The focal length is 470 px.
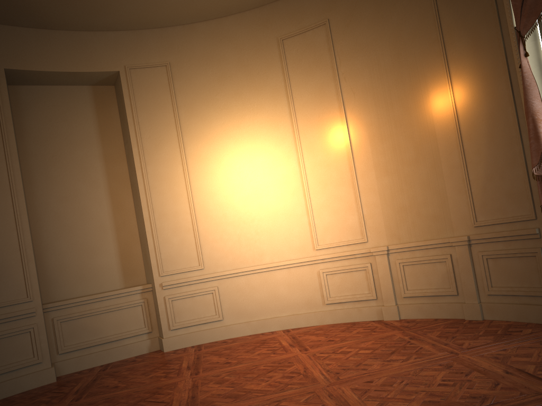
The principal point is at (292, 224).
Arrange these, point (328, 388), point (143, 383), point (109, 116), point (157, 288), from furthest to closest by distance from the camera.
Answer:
1. point (109, 116)
2. point (157, 288)
3. point (143, 383)
4. point (328, 388)

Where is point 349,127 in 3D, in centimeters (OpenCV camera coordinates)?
(70, -120, 580)

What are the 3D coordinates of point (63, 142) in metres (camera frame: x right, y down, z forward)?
(-3.05, -1.09, 6.25)

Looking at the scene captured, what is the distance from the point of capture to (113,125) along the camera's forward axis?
6.58m

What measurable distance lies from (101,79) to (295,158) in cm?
286

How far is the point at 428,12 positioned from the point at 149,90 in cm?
361

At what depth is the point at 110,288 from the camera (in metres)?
6.34

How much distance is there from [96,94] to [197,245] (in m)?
2.55

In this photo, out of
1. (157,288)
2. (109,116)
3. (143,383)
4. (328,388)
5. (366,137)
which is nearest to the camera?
(328,388)

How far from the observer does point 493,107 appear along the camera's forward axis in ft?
14.8

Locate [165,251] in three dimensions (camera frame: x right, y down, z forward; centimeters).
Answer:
(-166, 35, 616)

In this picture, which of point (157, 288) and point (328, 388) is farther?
point (157, 288)

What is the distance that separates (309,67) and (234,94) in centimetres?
108

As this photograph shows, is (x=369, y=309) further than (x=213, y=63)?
No

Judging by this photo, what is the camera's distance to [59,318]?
5748 mm

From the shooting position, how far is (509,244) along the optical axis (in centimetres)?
456

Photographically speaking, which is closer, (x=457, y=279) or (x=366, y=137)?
(x=457, y=279)

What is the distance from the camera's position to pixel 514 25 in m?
4.18

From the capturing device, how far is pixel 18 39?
18.6 ft

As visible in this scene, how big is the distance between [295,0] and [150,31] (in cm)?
198

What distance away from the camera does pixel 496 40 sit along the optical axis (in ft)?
14.4

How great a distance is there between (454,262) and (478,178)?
3.10ft

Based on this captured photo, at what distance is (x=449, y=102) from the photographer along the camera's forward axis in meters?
4.92
